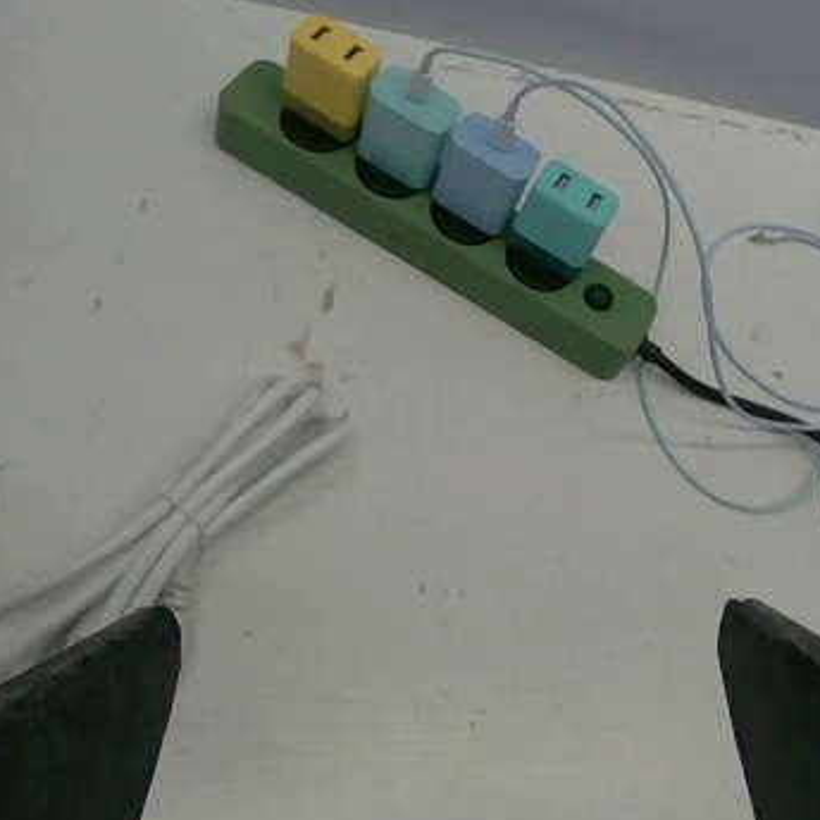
(1) How far are the tips of the gripper jaws from the long dark-green power strip? Report lengths in meters. No need to be exact. Reply in plain English.
Solution: Measured from the fingertips, the long dark-green power strip is 0.34 m away.
